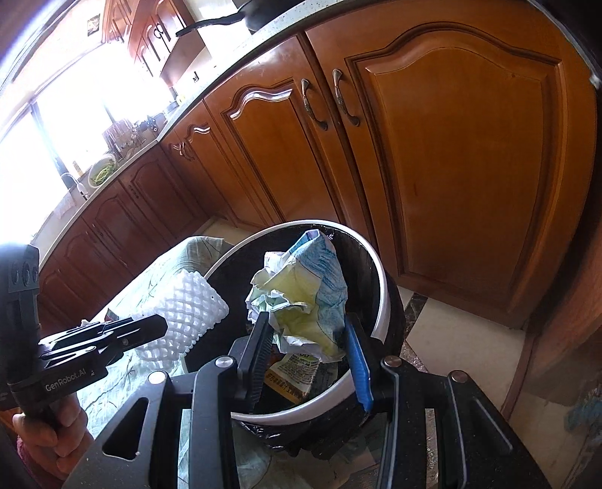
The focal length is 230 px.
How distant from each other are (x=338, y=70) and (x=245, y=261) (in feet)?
1.068

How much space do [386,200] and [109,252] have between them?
1.559 m

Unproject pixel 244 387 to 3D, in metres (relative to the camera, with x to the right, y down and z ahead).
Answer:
(-0.021, 0.045, 0.069)

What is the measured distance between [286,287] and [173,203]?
153.0 centimetres

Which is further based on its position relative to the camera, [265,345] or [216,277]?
[216,277]

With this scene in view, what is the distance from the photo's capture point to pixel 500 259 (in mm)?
326

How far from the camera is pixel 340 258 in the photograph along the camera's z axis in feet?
0.759

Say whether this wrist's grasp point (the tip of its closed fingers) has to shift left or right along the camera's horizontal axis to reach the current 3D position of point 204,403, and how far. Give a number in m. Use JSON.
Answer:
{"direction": "left", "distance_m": 0.032}

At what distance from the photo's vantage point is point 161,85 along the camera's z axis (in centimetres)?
133.0

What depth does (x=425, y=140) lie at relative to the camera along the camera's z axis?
0.951 feet

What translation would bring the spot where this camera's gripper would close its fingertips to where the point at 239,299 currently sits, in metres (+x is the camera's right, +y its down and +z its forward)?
(-0.078, 0.012, 0.133)

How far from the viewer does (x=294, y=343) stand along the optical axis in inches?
4.13

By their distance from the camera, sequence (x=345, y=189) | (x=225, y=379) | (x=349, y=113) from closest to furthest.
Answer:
(x=225, y=379)
(x=349, y=113)
(x=345, y=189)

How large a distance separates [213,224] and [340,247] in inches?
56.47

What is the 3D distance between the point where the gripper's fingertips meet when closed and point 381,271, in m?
0.067

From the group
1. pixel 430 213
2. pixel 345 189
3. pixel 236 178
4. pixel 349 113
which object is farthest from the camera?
pixel 236 178

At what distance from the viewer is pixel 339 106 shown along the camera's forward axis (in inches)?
12.76

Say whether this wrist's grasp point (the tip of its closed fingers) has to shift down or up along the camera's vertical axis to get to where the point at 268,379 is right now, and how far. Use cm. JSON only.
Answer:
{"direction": "down", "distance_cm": 8.6}

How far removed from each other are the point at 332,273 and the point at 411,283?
53.2 cm

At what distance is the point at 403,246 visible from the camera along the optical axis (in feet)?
1.688

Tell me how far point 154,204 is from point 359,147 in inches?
54.09

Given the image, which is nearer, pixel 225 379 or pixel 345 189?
pixel 225 379

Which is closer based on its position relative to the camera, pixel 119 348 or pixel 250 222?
pixel 119 348

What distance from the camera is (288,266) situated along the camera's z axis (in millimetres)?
120

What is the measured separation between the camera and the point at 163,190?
1.246 metres

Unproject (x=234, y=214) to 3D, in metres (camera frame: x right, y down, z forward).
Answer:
(-0.363, -0.221, 1.125)

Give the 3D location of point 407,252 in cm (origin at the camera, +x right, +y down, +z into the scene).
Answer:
(24.2, -1.4, 51.5)
